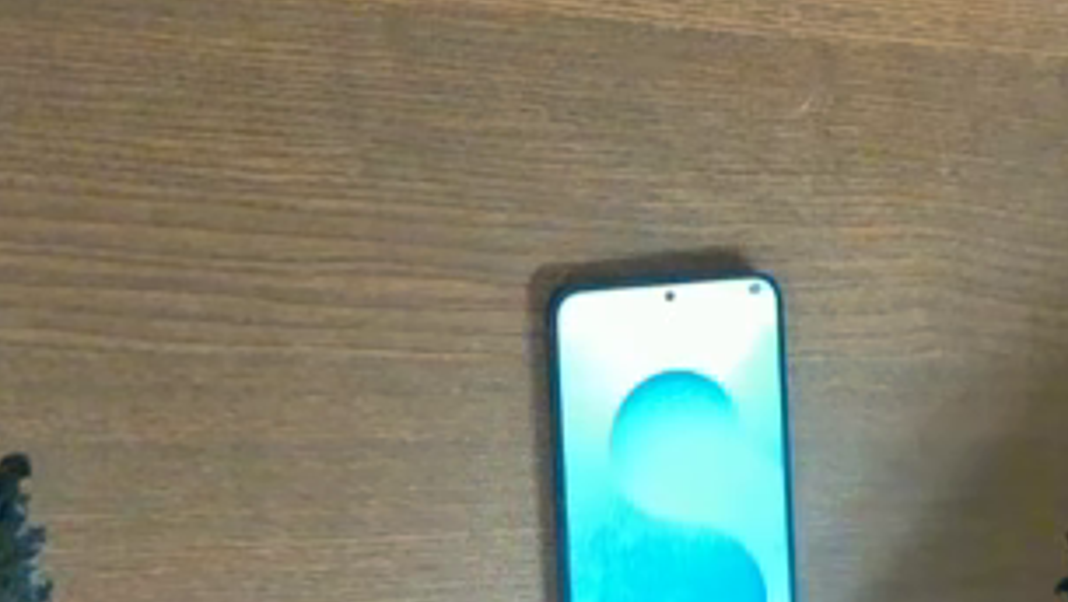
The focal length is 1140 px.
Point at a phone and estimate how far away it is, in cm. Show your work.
Position in the image: (667, 341)
Endpoints: (567, 531), (791, 521)
Size in pixels = √((791 − 567)² + (531 − 521)²) = 224 px
Actual size ≈ 7.2 cm
Distance from the camera = focal length × actual size / size in pixels = 1140 × 7.2 / 224 = 36.6 cm
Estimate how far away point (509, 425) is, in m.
0.344
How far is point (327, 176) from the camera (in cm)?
33.2
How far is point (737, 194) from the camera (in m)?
0.370
